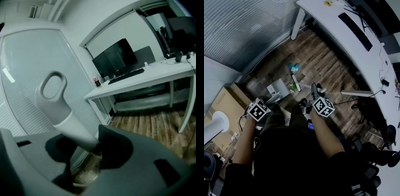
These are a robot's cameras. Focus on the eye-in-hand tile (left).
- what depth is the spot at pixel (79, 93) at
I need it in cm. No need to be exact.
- 84cm
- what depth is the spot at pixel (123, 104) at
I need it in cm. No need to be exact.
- 133cm
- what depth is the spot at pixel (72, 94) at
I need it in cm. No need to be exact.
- 75cm
